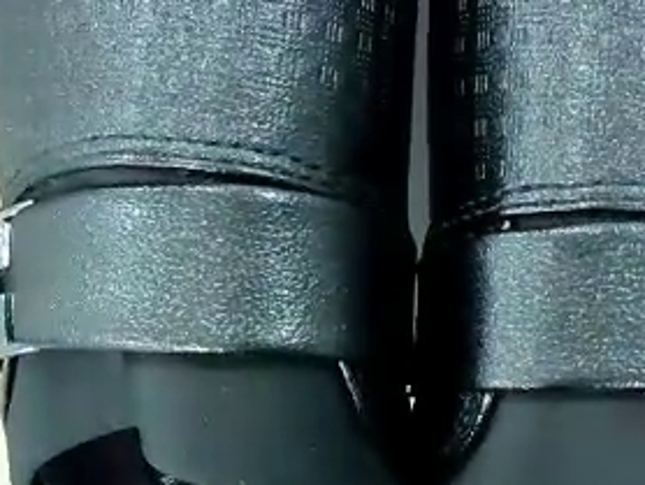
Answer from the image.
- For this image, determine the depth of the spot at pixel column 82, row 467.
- 4.8in
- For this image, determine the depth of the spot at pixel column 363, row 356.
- 4.6in
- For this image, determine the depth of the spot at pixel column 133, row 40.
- 4.4in
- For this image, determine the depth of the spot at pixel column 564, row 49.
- 4.3in
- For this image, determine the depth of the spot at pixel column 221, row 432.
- 4.3in
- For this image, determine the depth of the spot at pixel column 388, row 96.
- 4.8in
